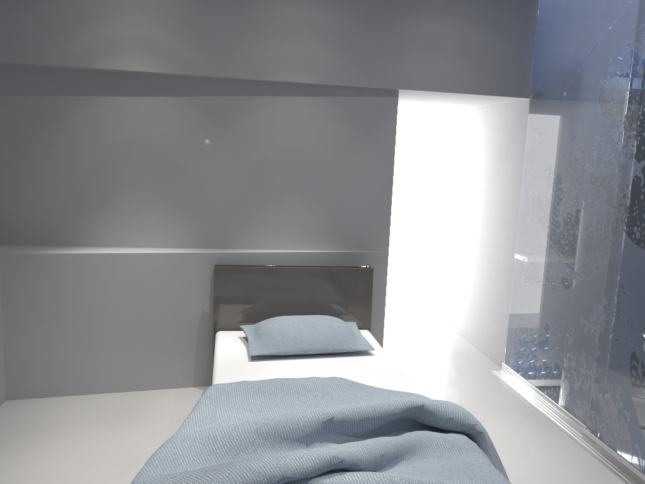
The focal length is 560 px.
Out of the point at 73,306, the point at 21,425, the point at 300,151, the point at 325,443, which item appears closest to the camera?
the point at 325,443

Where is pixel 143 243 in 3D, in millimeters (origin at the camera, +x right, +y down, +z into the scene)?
(-1164, 10, 3630)

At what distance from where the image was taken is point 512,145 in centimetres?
415

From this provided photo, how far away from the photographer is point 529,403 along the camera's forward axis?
366cm

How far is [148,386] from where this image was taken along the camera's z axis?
360 centimetres

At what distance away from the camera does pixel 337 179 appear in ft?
12.4

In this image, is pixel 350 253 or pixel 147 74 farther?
pixel 350 253

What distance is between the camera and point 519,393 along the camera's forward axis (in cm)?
379

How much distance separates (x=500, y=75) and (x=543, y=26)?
404 millimetres

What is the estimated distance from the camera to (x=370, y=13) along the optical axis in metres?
3.60

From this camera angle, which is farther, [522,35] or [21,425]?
[522,35]

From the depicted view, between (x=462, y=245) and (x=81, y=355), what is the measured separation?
323cm

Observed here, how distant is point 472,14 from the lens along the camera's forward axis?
373 centimetres

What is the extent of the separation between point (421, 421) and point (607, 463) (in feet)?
4.55

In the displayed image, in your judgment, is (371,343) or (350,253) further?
(350,253)

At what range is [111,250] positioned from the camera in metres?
3.49

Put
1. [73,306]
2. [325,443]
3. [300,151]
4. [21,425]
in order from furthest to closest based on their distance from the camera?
1. [300,151]
2. [73,306]
3. [21,425]
4. [325,443]

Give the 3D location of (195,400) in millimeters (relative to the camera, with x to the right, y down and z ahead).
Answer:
(-792, 989, 3486)

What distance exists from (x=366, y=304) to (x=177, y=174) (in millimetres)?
1492

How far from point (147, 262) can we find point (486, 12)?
276 centimetres

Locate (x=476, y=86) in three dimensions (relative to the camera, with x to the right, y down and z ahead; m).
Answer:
(1.05, -1.06, 3.81)

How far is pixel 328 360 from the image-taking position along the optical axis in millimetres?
3085

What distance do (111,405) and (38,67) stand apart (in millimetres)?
2087
